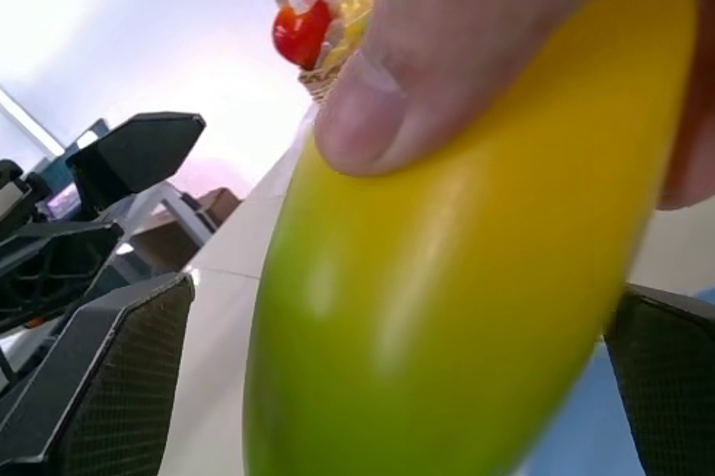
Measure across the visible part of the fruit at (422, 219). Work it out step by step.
True span ≈ 5.2 cm
Opposite edges: (296, 170), (618, 295)
Span in the image = √((618 - 296)² + (295 - 170)²) = 345 px
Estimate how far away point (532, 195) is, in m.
0.07
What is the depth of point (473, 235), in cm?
7.2
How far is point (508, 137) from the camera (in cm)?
7.1
